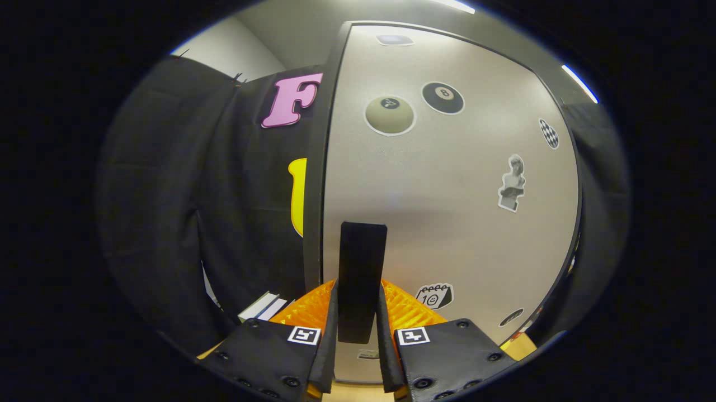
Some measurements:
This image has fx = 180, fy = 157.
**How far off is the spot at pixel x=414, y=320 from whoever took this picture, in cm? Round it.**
8 centimeters, roughly.

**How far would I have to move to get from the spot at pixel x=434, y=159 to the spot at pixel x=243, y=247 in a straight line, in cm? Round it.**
Close to 78 centimeters.

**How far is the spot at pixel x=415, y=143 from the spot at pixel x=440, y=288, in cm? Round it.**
Roughly 16 centimeters in a straight line.

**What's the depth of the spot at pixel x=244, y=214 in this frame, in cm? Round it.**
Somewhere near 63 centimeters.

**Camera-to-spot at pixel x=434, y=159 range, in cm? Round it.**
It's 14 centimeters away.

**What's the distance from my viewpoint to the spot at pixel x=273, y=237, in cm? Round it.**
It's 62 centimeters away.

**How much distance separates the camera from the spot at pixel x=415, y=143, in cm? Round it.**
14 centimeters, roughly.

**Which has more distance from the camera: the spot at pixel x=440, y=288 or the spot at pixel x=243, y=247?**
That would be the spot at pixel x=243, y=247.

